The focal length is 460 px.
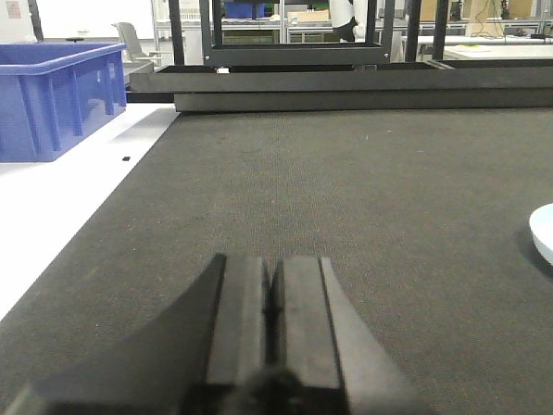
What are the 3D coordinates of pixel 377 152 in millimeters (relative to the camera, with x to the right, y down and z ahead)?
(158, -87, 723)

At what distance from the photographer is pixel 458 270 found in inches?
15.85

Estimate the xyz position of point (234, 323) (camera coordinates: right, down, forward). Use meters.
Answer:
(-0.008, 0.022, 0.088)

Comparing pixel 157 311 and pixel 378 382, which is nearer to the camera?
pixel 378 382

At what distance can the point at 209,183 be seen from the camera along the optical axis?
0.611 metres

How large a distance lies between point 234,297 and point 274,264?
1.050 feet

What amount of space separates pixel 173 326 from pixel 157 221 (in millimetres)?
435

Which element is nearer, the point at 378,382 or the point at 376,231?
the point at 378,382

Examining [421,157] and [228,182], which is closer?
[228,182]

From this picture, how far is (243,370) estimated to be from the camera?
0.073 metres

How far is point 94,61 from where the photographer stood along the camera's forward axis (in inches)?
38.05

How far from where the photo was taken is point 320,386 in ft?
0.251

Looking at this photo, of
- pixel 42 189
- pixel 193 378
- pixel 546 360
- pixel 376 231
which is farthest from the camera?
pixel 42 189

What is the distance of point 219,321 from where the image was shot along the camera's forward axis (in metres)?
0.092

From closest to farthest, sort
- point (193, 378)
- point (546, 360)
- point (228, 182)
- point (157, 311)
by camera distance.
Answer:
point (193, 378), point (546, 360), point (157, 311), point (228, 182)

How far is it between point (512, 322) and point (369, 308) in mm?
100

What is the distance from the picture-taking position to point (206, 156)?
0.730 metres

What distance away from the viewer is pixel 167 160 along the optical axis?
0.715 metres

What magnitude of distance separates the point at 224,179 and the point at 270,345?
0.550 m

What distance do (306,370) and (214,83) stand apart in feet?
3.094

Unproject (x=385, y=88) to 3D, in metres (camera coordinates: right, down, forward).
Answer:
(0.236, -0.258, 0.993)

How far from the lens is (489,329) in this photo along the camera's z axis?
334mm
